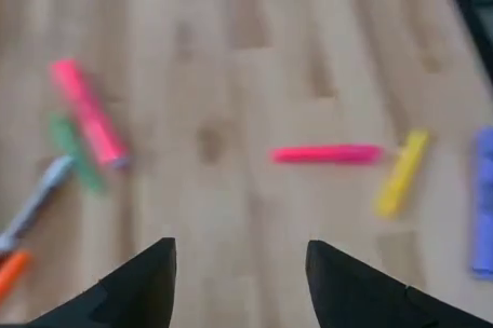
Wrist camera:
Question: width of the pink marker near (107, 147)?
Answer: Side to side, the width of the pink marker near (107, 147) is about 0.023m.

